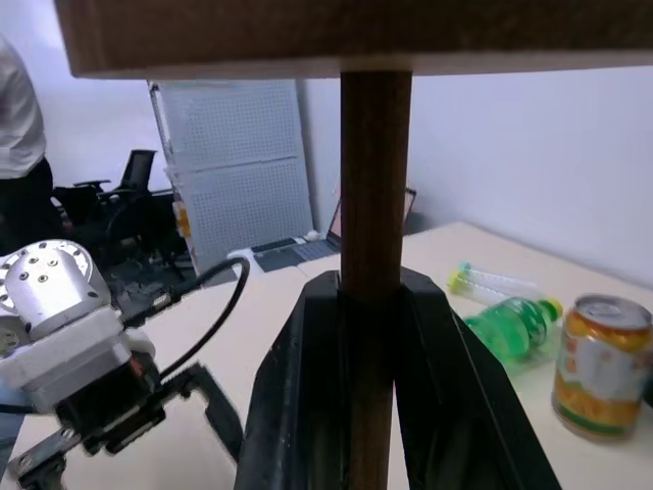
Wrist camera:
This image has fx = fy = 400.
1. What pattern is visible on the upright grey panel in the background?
The panel is covered with a regular grid of small holes.
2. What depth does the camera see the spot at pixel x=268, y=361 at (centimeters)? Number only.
6.7
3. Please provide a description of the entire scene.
In an indoor workspace with white walls, a gripper grasps the brown shaft of a wooden object above a light-coloured table. A can and plastic bottles are on the right side of the table, a laptop is farther back, and a second robotic arm is on the left. In the background are a perforated panel, black office chairs and a partly visible person in a white top and dark trousers.
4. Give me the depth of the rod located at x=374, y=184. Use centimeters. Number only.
7.2
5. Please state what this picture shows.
The picture shows a black gripper holding a dark wooden object over a pale table, with another robotic arm to the left and some drink containers to the right.
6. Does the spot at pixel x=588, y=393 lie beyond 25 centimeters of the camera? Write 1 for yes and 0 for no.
1
